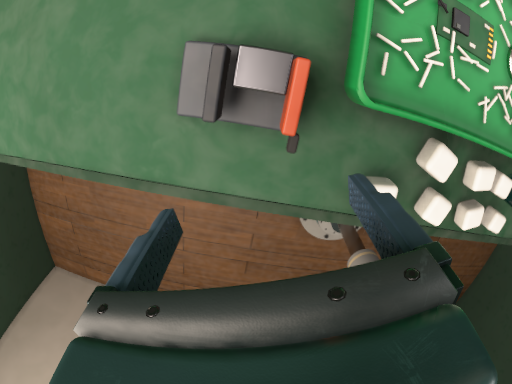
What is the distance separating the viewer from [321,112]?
0.921ft

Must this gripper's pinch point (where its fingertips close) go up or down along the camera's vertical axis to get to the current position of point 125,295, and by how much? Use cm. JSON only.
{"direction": "down", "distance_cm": 2.5}

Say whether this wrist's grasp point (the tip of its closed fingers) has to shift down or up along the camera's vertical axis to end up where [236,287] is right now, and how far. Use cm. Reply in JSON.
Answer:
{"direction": "down", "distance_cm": 1.8}

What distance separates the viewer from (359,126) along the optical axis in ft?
0.94

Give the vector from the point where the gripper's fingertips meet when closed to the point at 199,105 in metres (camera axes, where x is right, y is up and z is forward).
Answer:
(-0.067, 0.107, 0.112)

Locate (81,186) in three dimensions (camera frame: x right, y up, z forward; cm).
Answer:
(-102.0, 3.2, 119.7)

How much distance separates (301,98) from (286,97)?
0.074 feet

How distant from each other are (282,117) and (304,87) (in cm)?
4.1

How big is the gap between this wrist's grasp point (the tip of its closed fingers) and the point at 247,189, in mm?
178

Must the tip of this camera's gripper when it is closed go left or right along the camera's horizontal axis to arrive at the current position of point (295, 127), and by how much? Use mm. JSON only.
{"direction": "right", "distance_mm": 34}

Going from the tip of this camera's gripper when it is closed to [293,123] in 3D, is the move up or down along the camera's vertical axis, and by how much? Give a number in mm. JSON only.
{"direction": "up", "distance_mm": 72}

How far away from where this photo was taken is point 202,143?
0.994 ft

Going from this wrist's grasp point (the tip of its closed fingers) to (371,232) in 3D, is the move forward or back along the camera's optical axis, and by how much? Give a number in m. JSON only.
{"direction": "back", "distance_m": 0.040}

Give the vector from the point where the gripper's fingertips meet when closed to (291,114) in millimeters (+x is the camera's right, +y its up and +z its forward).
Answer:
(30, 80, 65)

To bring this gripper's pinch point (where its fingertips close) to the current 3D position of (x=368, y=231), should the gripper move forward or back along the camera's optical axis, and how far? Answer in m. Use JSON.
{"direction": "back", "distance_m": 0.036}

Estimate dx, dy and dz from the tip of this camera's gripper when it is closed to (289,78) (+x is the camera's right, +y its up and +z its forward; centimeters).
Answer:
(3.0, 12.0, 7.1)

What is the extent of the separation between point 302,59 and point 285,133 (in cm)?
7.1

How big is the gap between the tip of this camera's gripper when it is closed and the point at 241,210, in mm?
1078

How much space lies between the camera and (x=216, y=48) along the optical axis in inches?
7.56

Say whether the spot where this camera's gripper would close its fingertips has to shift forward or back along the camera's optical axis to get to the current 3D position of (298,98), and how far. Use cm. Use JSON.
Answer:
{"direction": "forward", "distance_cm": 5.8}
